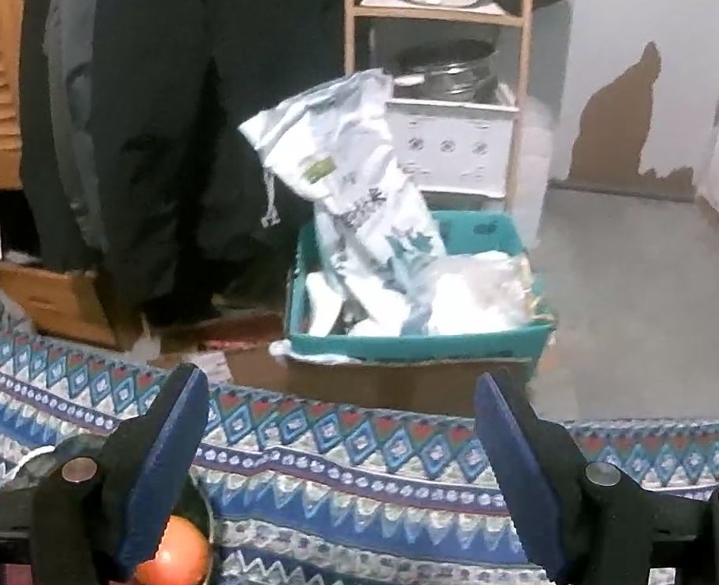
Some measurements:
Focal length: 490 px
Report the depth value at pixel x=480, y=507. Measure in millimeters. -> Roughly 416 millimeters
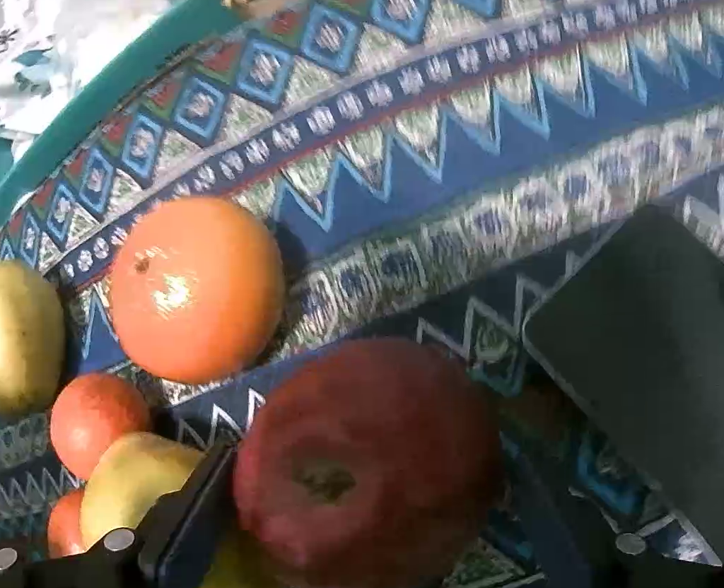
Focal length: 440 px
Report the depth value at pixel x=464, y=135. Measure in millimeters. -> Roughly 162 millimeters
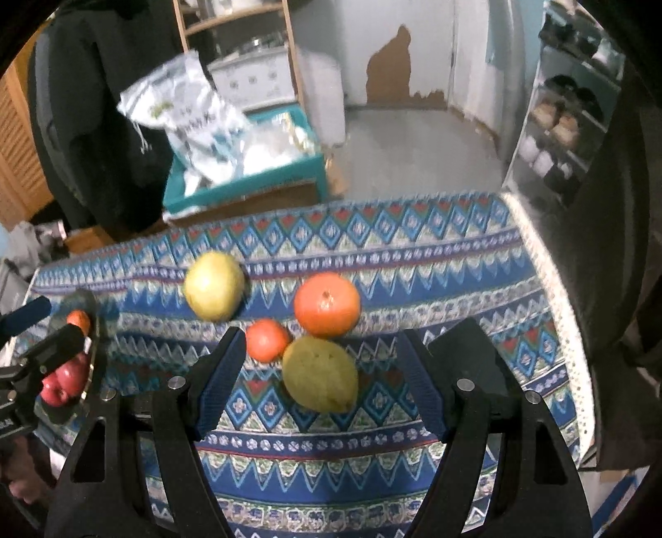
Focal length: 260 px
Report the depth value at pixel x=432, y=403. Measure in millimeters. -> Roughly 70 millimeters
